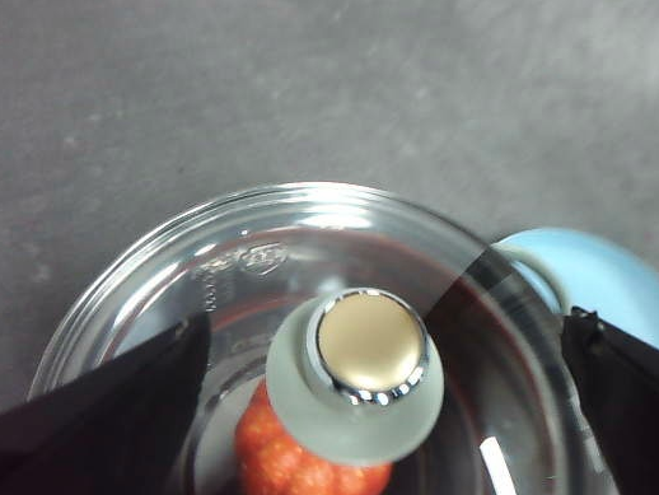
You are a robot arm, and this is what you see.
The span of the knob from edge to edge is 4 centimeters.
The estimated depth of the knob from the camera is 20 centimeters.
